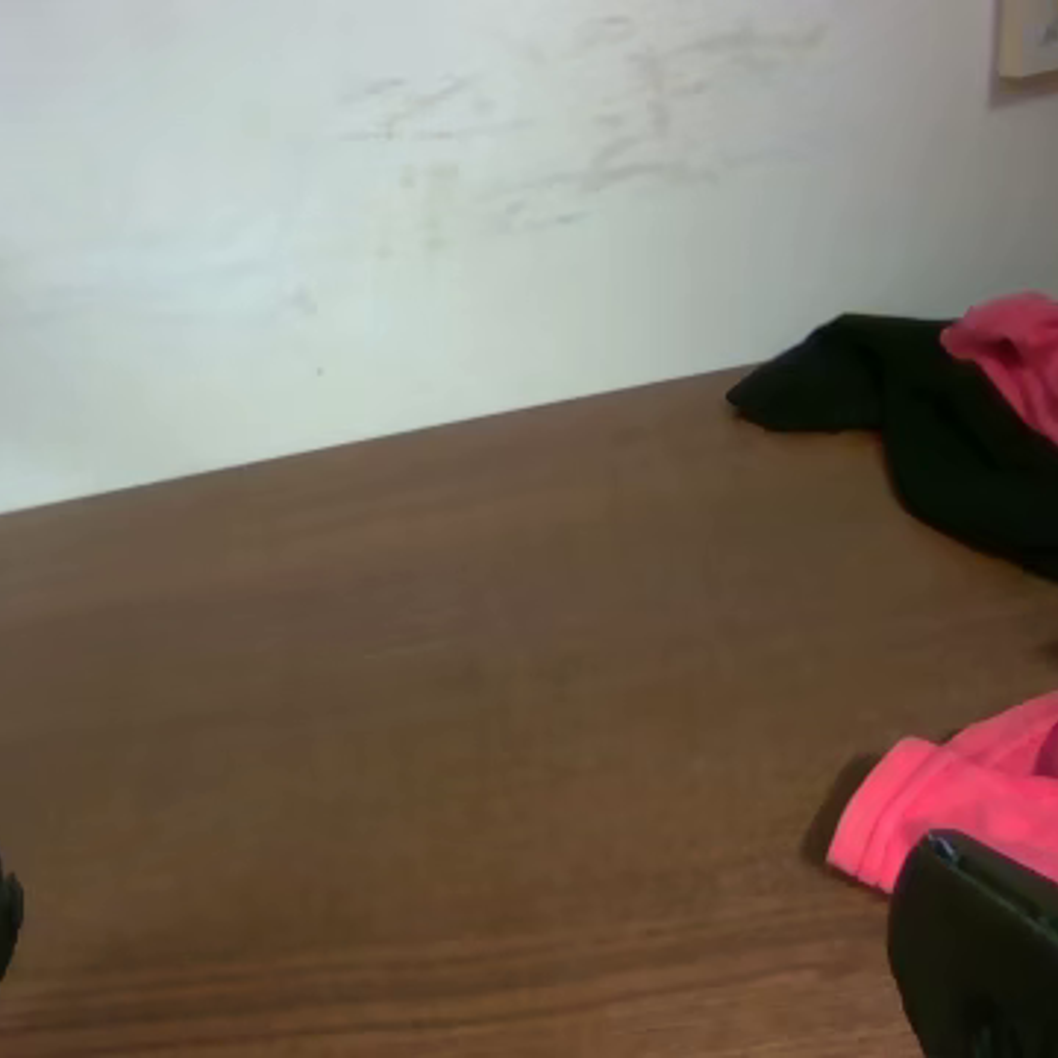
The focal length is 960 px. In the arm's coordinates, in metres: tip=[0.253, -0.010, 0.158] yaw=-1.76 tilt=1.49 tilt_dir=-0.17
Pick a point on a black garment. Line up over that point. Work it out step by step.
Black garment: at (991, 483)
Going straight down, the gripper lands: below the picture
Error right in the picture ≈ 0.209 m
Error up in the picture ≈ 0.309 m
Picture right, in the arm's axes = (cos(yaw), sin(yaw)) = (cos(-1.76), sin(-1.76)) = (-0.188, -0.982)
Picture up, in the arm's axes = (-sin(yaw), cos(yaw)) = (0.982, -0.188)
Move = error right × picture right + error up × picture up = 0.209 × (-0.188, -0.982) + 0.309 × (0.982, -0.188) = (0.264, -0.263) m
Target = tip + move = (0.253, -0.010) + (0.264, -0.263) = (0.517, -0.273) m
Length of the move = √(0.264² + (-0.263)²) = 0.373 m
Lined up before moving (within 0.02 m)? 0.373 ≥ 0.02, so no
